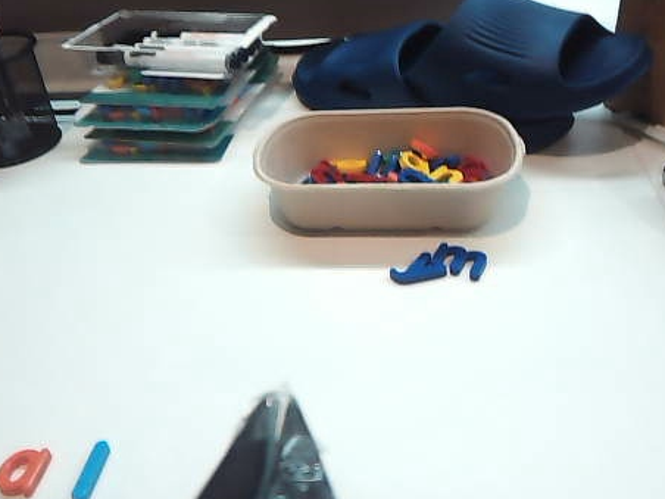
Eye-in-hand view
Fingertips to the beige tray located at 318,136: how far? Roughly 448 mm.
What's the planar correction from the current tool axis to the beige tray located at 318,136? Left: 18 mm, down: 187 mm.
